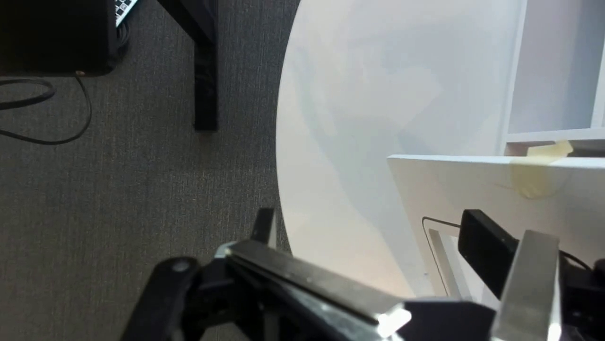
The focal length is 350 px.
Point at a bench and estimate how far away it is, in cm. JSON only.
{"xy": [340, 119], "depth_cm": 41.5}
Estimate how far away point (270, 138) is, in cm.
115.4
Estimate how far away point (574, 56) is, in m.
0.362
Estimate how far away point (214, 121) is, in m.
1.108
